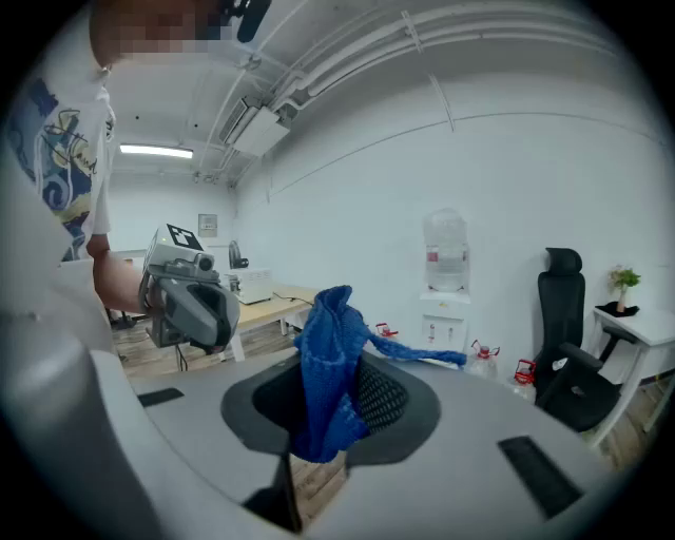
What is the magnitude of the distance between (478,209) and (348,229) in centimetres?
108.5

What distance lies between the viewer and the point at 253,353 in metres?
1.556

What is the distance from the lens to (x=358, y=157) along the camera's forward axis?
1.378 meters

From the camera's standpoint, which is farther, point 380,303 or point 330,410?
point 380,303

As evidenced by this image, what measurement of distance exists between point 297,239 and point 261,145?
5.239 ft

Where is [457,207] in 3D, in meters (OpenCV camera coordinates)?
(0.845, -0.425, 0.940)

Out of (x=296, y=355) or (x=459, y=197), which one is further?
(x=459, y=197)

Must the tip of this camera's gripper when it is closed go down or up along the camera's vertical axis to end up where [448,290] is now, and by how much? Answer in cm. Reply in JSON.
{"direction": "down", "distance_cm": 9.4}

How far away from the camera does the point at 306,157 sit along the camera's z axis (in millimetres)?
1802

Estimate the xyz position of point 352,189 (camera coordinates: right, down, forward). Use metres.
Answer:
(0.141, -0.751, 1.447)

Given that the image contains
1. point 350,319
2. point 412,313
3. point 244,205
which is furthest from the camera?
point 244,205

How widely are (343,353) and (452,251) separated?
996 millimetres

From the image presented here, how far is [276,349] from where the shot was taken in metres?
1.681

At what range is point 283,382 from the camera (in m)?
0.065

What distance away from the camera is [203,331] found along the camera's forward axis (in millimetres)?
122

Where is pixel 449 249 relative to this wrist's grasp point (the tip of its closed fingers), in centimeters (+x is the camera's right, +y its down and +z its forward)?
(66.0, -15.5, 71.3)

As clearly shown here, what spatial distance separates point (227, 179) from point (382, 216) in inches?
147.16

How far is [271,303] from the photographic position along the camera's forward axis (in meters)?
1.190

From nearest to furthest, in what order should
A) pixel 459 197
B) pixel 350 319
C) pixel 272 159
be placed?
pixel 350 319
pixel 459 197
pixel 272 159

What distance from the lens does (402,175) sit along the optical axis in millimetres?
1155

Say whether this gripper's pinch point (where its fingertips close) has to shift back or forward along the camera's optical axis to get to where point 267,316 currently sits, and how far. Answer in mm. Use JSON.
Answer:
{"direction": "forward", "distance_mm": 845}

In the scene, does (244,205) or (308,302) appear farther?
(244,205)

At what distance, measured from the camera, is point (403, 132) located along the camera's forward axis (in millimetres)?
1089

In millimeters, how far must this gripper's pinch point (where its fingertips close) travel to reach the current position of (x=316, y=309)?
25

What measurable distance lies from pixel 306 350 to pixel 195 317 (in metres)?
0.127

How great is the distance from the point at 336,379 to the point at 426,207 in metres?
1.307

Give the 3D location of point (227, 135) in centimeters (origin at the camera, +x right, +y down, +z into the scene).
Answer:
(-153.7, -182.4, 155.9)
